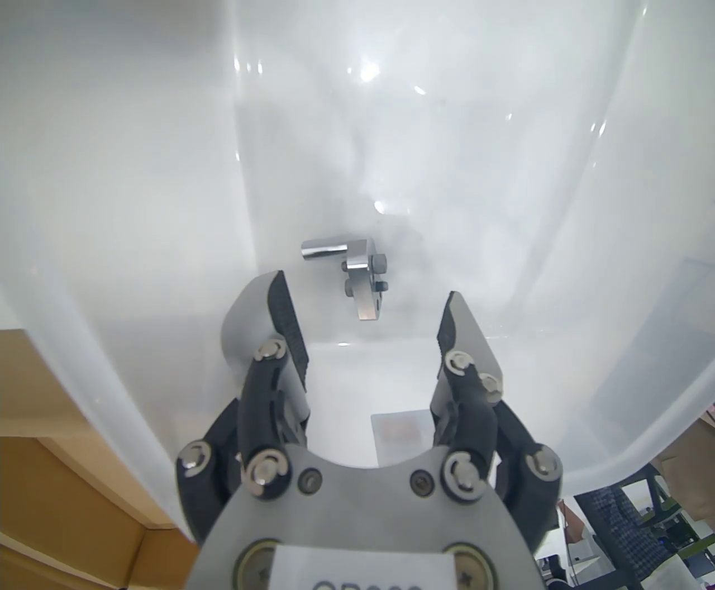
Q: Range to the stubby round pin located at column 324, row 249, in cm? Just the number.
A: 13.1
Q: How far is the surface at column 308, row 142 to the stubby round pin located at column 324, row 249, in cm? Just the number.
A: 4.7
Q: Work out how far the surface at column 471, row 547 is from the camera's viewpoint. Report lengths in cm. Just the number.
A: 4.8
